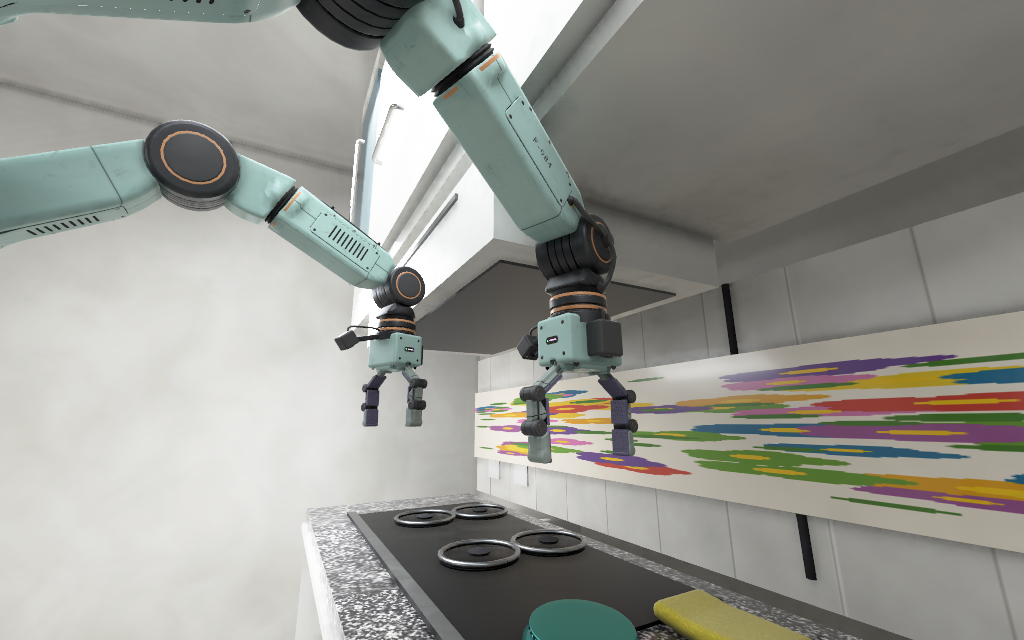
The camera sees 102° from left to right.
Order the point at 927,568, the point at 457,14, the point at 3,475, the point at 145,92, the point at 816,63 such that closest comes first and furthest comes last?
the point at 457,14 → the point at 816,63 → the point at 927,568 → the point at 3,475 → the point at 145,92

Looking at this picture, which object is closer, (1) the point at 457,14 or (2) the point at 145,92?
(1) the point at 457,14

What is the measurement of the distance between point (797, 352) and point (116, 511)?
2509 millimetres

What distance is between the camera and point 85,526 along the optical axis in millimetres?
1701

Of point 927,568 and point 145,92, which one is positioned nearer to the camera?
point 927,568

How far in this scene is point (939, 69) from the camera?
38.8cm

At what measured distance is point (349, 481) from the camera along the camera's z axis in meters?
2.19

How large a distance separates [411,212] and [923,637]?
109.1 cm

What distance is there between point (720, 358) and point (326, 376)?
2.01 metres

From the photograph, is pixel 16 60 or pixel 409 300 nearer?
pixel 409 300

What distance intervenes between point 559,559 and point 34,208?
3.224ft

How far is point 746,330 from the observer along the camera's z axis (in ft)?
2.70

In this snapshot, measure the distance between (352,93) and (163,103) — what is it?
3.047 feet

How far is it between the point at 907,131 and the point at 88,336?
2.69 m

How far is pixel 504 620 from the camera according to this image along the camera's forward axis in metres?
0.62

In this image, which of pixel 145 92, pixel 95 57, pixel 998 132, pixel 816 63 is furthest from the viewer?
pixel 145 92

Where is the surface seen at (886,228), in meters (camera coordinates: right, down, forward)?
(0.798, -0.195, 0.887)

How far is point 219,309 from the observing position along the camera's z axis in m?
2.08

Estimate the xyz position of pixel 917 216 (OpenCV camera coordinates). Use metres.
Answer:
(0.822, -0.210, 0.844)

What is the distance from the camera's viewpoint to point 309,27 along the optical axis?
1.62 metres

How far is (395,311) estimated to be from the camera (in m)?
0.68

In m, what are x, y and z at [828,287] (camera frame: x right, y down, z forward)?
(0.536, -0.055, 0.705)

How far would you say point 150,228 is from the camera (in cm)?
201.5
